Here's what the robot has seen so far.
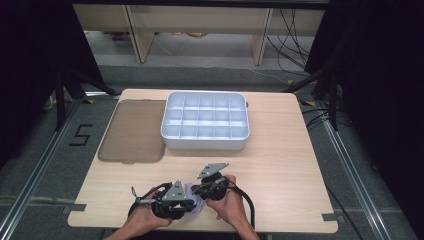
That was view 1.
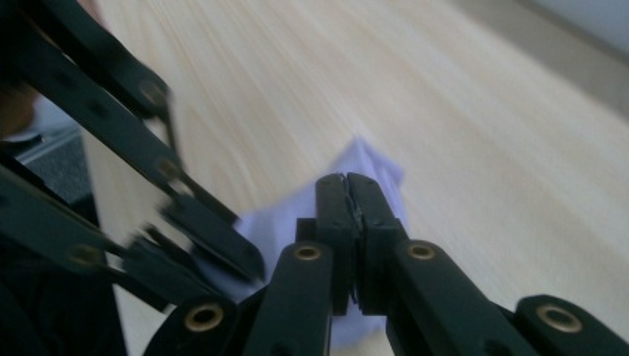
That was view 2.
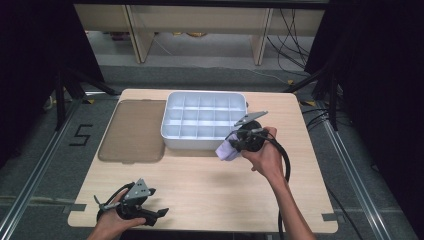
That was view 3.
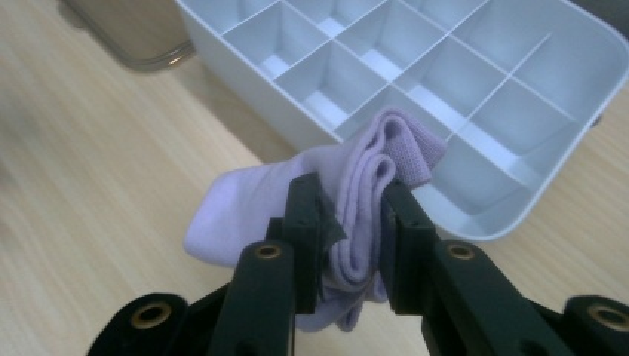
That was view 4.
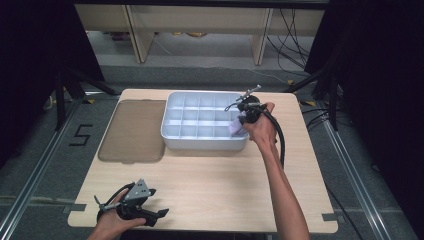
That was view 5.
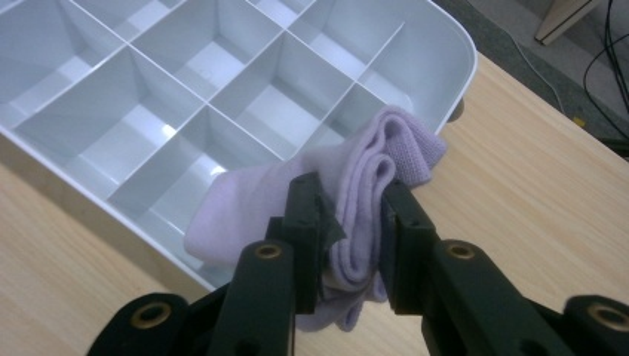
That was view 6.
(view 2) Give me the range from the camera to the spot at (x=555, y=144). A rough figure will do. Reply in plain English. That's 15 cm.
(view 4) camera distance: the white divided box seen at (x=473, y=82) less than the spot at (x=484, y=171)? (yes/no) no
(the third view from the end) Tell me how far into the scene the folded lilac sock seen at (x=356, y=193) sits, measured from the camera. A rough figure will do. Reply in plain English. Around 9 cm.
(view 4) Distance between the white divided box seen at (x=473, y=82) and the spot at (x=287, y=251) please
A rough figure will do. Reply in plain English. Around 28 cm, point to point.
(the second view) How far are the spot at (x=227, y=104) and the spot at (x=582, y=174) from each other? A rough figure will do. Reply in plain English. Straight line: 18 cm.
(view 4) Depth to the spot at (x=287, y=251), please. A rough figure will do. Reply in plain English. I'd say 7 cm.
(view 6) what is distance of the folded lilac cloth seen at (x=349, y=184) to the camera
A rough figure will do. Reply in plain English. The camera is 9 cm from the folded lilac cloth seen at (x=349, y=184).
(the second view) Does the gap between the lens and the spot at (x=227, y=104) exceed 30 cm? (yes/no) no
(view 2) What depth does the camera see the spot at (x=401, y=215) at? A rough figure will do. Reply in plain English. The depth is 14 cm.
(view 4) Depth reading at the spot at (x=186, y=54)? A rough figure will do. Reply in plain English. Depth: 32 cm.
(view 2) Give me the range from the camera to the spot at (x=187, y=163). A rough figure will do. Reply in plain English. I'd say 18 cm.
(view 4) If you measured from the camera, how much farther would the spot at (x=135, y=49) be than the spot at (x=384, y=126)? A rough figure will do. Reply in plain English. The gap is 22 cm.
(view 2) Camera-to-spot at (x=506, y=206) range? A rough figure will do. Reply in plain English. Close to 14 cm.
